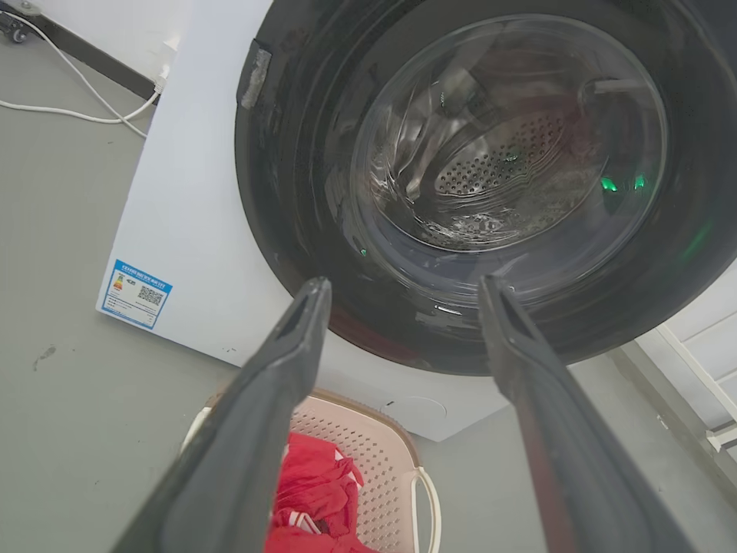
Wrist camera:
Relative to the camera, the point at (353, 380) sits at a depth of 62 centimetres.
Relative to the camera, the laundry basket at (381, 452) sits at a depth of 57 centimetres.
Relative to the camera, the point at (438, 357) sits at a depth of 49 centimetres.
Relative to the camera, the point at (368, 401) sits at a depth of 66 centimetres.
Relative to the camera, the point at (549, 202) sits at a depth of 43 centimetres.
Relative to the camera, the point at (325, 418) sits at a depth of 55 centimetres.
